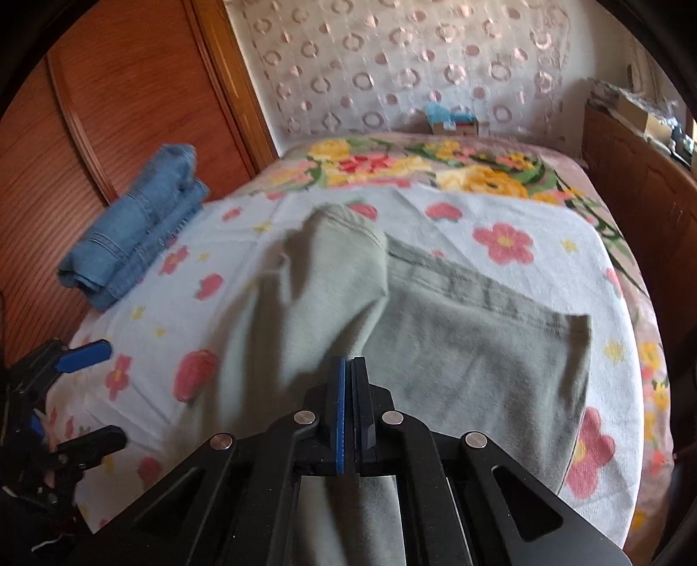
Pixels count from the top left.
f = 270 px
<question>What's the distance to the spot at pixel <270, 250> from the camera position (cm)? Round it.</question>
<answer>30</answer>
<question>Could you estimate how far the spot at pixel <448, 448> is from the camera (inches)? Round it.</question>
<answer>3</answer>
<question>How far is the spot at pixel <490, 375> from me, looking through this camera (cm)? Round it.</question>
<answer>15</answer>
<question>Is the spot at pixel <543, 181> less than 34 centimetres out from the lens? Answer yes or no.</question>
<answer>No</answer>
